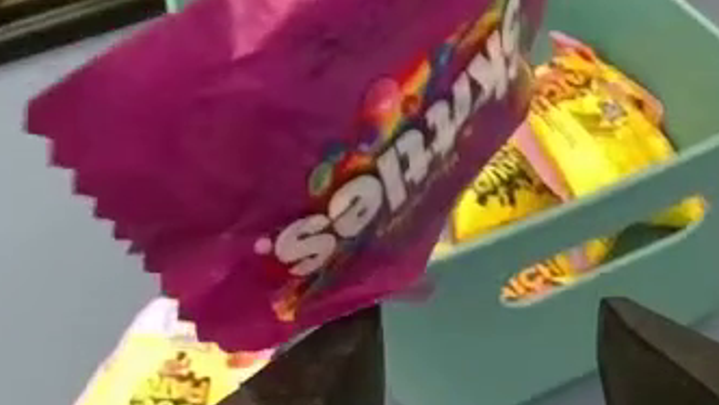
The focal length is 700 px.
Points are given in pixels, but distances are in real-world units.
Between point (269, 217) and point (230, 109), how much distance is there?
0.015 m

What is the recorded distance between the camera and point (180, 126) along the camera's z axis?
7.7 cm

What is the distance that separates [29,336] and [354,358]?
1.035ft

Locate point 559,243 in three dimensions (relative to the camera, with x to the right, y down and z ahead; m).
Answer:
(0.048, 0.010, 0.164)

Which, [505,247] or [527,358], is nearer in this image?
[505,247]

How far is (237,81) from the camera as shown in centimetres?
7.7

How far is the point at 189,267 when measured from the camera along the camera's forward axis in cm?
8.6

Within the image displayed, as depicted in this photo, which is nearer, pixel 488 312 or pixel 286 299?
pixel 286 299

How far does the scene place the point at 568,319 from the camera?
0.199 meters

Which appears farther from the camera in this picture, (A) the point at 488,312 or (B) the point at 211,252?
(A) the point at 488,312

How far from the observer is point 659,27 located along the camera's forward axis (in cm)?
27.1

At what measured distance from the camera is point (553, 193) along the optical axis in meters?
0.290

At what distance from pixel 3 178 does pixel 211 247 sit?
16.34 inches

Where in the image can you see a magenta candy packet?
(308,148)

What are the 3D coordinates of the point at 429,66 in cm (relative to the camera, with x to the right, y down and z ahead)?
(1.0, -1.9, 9.8)

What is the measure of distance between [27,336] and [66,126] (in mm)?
314

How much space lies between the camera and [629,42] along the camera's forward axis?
0.297 meters

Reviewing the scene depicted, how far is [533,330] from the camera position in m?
0.196
